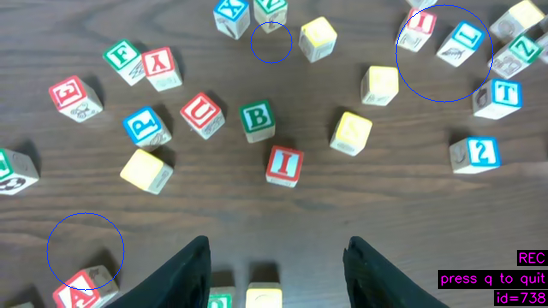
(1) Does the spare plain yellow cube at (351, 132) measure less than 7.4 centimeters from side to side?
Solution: yes
